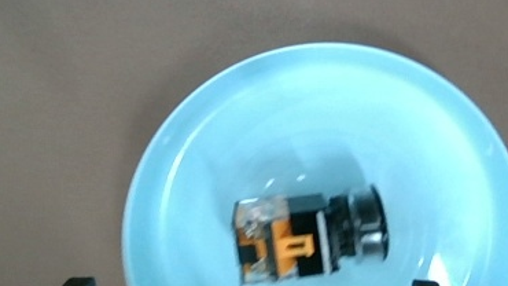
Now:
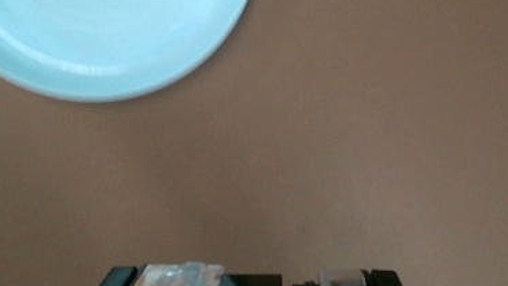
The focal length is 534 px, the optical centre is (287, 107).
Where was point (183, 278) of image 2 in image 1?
moved
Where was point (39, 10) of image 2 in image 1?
out of view
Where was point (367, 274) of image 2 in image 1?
on the gripper
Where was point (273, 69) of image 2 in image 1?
out of view
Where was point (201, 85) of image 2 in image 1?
out of view
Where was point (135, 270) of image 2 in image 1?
on the gripper
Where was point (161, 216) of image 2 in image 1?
out of view
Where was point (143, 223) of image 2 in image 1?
out of view
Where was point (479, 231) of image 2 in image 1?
out of view
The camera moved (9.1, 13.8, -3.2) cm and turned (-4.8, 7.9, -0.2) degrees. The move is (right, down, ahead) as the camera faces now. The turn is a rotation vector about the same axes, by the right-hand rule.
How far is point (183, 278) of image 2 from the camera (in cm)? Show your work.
In image 1: it moved, so can't triangulate
Depth: about 14.6 cm
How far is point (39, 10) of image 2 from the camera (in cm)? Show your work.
In image 1: out of view, so can't triangulate
Depth: about 29.9 cm
